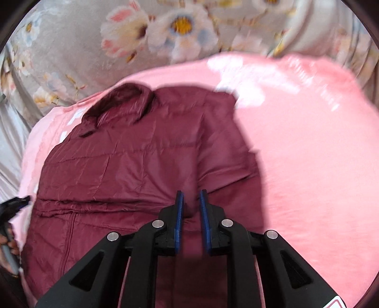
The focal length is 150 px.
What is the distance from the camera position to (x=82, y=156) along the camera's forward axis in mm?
235

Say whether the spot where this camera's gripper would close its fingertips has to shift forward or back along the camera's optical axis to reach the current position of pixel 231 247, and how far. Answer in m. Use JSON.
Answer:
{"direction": "back", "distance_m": 0.069}

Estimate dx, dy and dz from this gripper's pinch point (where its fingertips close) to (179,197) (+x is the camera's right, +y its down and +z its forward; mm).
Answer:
(-9, -7, -18)

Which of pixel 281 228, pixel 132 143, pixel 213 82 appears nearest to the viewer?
pixel 281 228

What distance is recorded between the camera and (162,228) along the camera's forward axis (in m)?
0.075

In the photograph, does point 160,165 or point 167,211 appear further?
point 160,165

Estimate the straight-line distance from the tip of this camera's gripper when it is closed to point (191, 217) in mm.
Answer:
19

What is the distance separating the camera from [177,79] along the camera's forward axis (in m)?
0.359

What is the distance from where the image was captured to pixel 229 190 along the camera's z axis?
13.8cm

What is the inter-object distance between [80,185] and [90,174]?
26 millimetres

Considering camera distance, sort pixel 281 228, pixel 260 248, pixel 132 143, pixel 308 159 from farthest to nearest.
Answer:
1. pixel 132 143
2. pixel 308 159
3. pixel 281 228
4. pixel 260 248

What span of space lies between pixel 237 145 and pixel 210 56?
0.416 metres

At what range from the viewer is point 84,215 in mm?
164

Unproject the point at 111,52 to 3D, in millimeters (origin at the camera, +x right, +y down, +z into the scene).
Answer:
(-262, -355, 341)

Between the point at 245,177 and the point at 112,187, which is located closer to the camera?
the point at 245,177

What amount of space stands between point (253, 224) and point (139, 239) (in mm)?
95

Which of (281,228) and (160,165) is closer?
(281,228)

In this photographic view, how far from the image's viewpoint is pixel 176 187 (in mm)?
148

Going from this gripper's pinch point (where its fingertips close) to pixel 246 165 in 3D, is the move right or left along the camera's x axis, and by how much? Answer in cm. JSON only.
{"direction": "right", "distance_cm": 5.9}

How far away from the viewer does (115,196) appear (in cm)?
16.0

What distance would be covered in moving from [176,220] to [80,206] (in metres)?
0.180

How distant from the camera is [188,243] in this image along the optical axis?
0.119 meters

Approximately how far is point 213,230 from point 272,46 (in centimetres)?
56.6

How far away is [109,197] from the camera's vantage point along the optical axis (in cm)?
16.0

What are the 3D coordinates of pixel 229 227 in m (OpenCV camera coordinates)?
(0.022, 0.038, 0.074)

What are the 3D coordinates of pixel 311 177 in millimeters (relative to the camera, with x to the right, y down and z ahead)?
(150, 23, 136)

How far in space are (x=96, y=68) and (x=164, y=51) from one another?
0.845 ft
